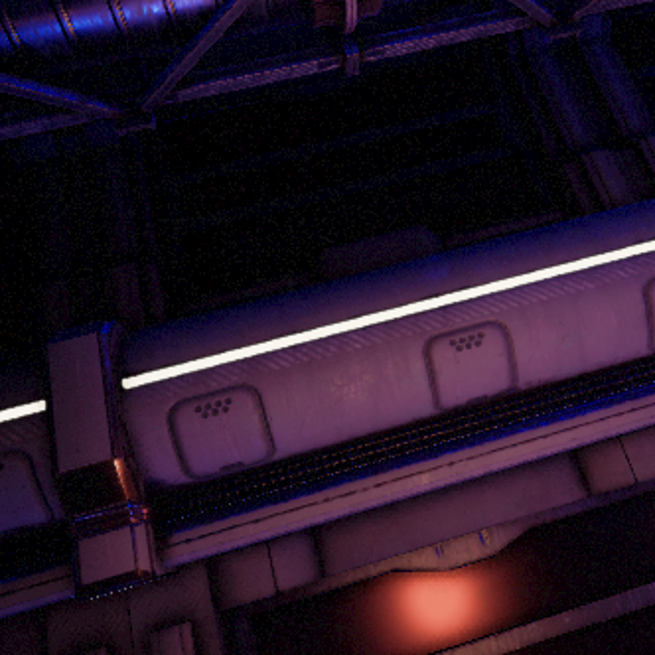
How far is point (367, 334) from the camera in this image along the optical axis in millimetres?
4505

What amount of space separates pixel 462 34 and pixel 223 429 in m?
2.98

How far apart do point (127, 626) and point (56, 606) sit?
0.54 meters

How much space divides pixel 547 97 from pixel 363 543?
450cm

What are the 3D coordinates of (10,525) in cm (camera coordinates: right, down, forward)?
(-210, 131, 457)

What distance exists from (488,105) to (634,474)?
387cm

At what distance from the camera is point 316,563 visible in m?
5.18

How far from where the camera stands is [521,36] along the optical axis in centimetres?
610

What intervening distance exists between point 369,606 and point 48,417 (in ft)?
9.32

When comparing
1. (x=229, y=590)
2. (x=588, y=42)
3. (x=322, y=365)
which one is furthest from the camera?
(x=588, y=42)

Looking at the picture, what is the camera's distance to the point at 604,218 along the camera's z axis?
4.82m

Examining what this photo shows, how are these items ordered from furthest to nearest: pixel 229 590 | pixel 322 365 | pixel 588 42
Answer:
pixel 588 42, pixel 229 590, pixel 322 365

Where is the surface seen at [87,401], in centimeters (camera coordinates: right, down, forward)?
(-157, 47, 439)

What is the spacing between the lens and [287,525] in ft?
14.8

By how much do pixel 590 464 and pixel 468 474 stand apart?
1.36 metres

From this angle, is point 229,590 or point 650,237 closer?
point 650,237

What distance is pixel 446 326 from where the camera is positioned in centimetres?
448

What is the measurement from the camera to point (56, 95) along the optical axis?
10.4 feet

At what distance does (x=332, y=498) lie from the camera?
4.54m

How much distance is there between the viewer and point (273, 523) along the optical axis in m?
4.52

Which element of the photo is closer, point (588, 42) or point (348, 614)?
point (348, 614)

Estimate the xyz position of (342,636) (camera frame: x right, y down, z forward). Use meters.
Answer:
(0.15, 2.38, 5.18)
